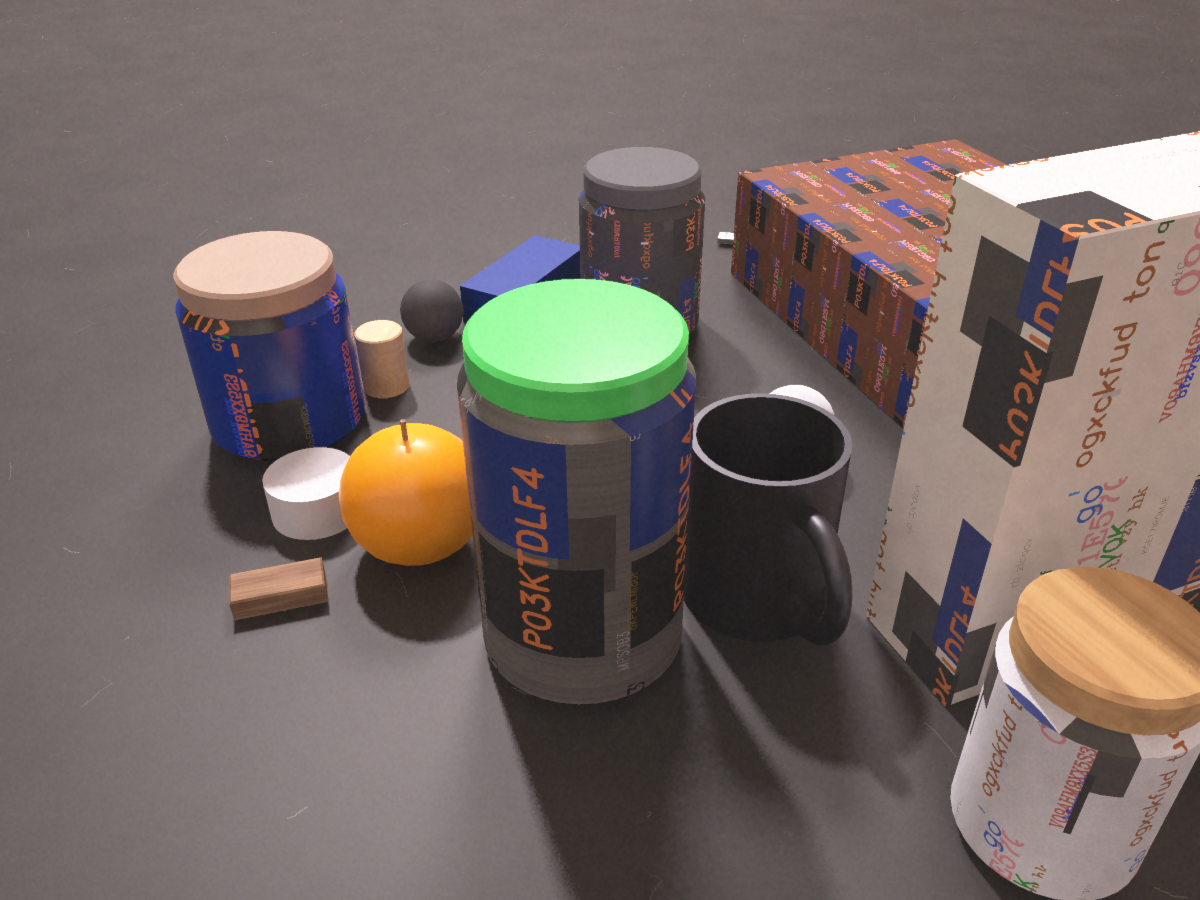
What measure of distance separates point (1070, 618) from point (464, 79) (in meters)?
0.999

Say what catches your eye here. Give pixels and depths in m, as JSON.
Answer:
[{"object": "ball", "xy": [431, 310], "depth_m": 0.627}, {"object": "jar", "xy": [645, 224], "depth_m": 0.589}]

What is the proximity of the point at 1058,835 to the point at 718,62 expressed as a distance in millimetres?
1044

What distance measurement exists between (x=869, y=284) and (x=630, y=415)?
286 mm

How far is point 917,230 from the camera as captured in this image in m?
0.605

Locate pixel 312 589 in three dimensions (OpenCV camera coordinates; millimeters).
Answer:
(-128, 62, 453)

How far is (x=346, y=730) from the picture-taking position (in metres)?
0.401

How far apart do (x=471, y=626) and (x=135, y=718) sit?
13.9 cm

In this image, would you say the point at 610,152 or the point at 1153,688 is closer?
the point at 1153,688

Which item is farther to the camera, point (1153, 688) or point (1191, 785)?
point (1191, 785)

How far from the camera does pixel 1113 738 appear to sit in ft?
0.963

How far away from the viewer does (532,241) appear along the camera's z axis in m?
0.715

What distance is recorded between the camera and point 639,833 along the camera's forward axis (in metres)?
0.363

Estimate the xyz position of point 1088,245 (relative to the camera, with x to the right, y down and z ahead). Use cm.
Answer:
(14.1, -5.9, 29.4)

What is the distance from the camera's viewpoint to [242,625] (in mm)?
449

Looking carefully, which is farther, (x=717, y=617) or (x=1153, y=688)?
(x=717, y=617)

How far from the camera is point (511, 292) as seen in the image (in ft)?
1.230

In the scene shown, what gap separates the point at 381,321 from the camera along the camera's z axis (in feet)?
1.957
